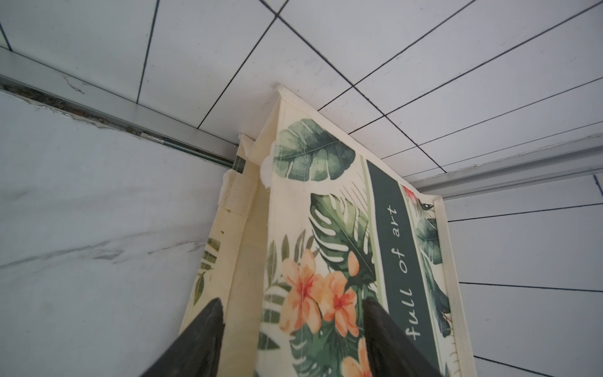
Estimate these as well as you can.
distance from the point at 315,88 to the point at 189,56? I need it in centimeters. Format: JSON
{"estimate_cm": 9.8}

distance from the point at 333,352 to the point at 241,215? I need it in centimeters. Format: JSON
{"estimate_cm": 14.7}

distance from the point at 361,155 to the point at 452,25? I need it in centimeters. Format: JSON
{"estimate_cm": 11.2}

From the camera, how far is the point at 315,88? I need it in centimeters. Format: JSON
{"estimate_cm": 17.9}

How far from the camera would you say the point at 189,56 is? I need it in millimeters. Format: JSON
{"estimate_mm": 154}

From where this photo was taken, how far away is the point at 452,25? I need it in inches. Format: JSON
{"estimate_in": 5.2}

